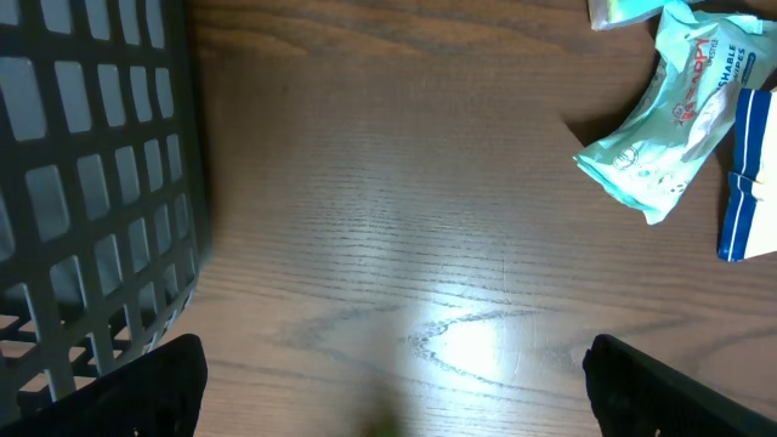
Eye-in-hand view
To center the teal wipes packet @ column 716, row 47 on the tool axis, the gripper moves 16.5 cm right and 6.3 cm up.
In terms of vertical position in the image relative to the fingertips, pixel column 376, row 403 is further down.
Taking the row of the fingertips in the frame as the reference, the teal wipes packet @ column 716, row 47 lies above it.
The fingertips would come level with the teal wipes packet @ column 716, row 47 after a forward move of 14.5 cm.
